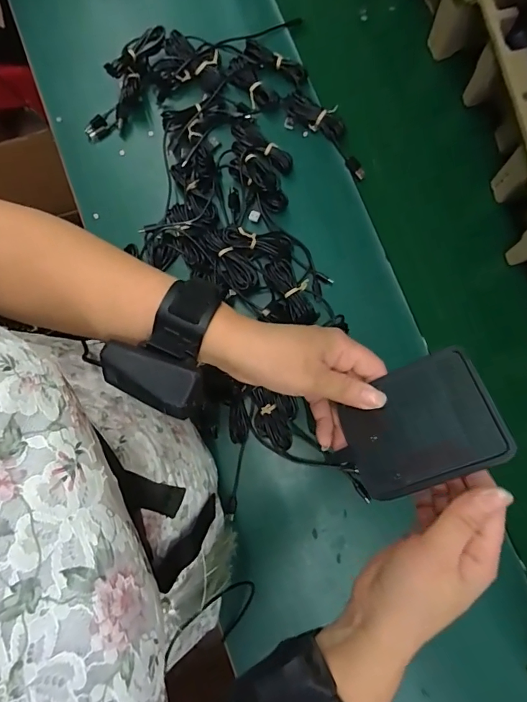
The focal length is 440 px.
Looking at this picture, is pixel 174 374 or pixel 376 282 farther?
pixel 376 282

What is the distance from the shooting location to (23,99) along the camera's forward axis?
3.162 ft

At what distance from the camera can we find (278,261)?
538 mm

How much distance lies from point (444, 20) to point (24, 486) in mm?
671

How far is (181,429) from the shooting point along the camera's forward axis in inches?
14.51

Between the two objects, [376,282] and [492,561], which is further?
[376,282]

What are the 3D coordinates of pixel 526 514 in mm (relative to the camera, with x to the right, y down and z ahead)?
(421, 261, 700)

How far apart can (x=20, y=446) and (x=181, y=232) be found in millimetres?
406

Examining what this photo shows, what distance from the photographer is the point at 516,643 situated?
1.714 feet

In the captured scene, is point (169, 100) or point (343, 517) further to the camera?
point (169, 100)

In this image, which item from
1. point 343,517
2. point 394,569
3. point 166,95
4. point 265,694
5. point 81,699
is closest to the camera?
point 81,699

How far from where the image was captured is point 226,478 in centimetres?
52.6

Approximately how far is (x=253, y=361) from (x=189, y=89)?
0.467m

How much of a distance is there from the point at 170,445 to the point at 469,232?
51.9 centimetres

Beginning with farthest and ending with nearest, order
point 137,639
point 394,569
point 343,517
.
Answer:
point 343,517 → point 394,569 → point 137,639

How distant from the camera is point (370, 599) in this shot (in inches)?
10.68

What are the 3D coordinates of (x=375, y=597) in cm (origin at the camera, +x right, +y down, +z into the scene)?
(6.9, 15.2, 26.9)

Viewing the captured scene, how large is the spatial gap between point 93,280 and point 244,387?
242 mm

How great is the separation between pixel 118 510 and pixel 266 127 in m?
0.533

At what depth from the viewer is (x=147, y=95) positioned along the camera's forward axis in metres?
0.588

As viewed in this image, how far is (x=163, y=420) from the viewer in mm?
352

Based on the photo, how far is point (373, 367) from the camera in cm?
31.7

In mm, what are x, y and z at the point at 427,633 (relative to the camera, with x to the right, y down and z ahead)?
(96, 166, 256)
